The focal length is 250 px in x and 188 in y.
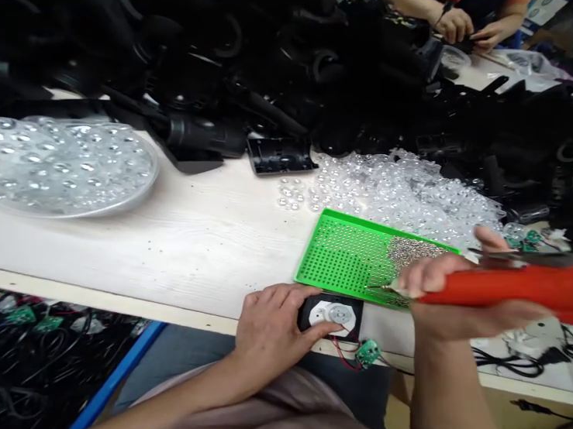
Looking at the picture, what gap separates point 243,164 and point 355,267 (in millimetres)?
288

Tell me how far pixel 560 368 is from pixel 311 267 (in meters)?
0.473

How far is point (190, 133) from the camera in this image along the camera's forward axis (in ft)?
1.160

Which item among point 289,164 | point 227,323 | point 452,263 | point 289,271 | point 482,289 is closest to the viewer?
point 482,289

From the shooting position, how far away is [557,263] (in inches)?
5.04

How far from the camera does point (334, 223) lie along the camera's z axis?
391mm

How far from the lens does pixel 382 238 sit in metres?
0.396

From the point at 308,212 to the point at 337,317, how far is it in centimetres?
20.3

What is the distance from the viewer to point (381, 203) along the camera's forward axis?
413mm

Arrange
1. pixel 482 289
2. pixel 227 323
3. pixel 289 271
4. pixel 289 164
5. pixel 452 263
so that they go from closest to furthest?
1. pixel 482 289
2. pixel 452 263
3. pixel 227 323
4. pixel 289 271
5. pixel 289 164

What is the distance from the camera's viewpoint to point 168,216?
0.371 meters

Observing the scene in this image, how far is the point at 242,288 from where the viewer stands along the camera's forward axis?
0.344 meters

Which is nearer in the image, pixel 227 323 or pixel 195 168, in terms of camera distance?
pixel 227 323

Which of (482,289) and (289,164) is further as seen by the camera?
(289,164)

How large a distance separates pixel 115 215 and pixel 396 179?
1.386ft

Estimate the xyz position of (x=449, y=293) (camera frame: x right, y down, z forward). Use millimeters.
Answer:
(128, 82, 182)

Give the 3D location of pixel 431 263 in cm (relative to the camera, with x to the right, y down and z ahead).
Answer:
(12.6, 5.6, 20.2)

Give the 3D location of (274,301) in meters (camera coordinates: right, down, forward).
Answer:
(-0.012, 0.137, 0.298)

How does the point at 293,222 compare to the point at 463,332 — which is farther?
the point at 293,222

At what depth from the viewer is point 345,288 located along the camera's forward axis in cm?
35.2

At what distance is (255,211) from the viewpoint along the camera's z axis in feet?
1.296

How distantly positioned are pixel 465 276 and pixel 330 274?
0.200 m

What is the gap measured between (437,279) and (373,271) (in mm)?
186
